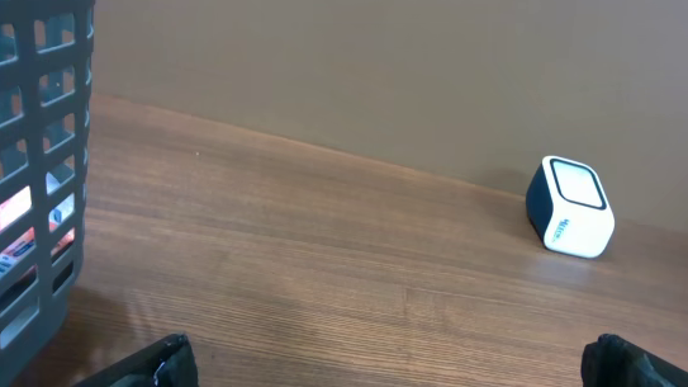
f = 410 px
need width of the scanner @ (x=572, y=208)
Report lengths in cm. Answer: Around 12 cm.
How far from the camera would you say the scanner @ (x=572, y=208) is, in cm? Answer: Around 51 cm.
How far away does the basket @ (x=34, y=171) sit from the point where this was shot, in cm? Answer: Around 18 cm.
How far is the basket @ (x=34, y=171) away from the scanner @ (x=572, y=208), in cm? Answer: Around 50 cm.
